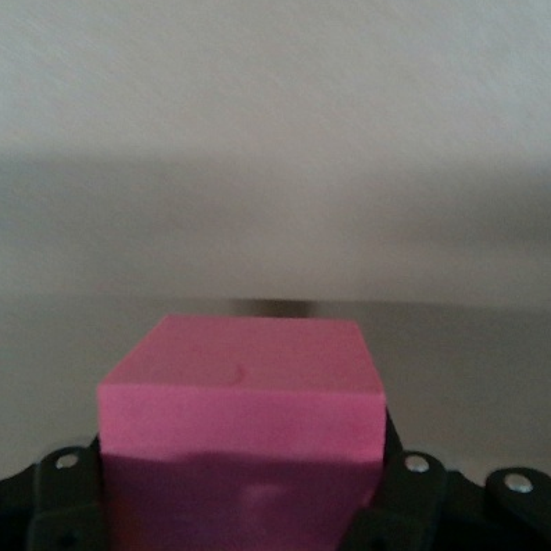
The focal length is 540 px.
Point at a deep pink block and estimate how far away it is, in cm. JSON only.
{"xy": [244, 422], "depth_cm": 11.1}
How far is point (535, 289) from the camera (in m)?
0.196
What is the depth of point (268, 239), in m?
0.195
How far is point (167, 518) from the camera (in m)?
0.113
